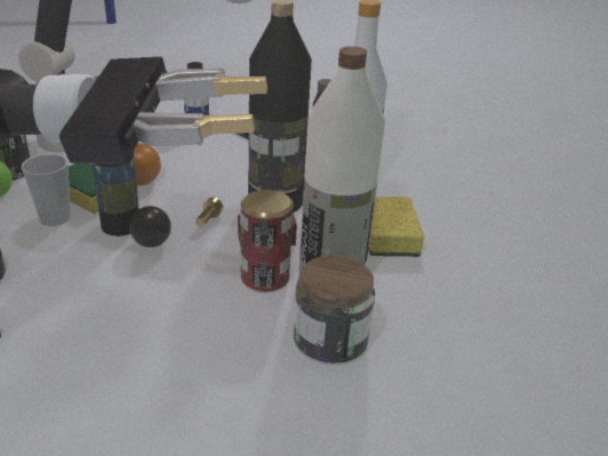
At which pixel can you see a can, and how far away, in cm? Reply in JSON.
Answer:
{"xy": [265, 240], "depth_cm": 81.8}

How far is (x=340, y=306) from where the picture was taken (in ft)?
2.35

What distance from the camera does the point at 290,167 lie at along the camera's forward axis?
3.242ft

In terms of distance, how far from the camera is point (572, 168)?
120.5 centimetres

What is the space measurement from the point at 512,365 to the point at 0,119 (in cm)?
62.3

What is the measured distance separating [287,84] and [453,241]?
0.33 metres

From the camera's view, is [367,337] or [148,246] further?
[148,246]

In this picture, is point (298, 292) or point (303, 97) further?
point (303, 97)

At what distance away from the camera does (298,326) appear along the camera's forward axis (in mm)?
759

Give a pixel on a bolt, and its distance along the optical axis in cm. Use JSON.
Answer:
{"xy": [209, 210], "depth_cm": 99.1}

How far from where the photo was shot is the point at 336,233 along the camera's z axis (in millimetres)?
810

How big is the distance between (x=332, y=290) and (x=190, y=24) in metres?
1.34

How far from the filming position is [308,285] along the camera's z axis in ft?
2.39

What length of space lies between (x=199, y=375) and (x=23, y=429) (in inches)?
7.66

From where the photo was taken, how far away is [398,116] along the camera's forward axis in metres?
1.37

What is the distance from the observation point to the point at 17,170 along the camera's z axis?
1.07 m

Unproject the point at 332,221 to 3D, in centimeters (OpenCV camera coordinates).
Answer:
(3.3, -0.8, 80.1)

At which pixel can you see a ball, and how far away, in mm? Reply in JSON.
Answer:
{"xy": [150, 226], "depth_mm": 900}

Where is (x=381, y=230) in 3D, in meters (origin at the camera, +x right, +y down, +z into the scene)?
(0.107, 0.003, 0.944)
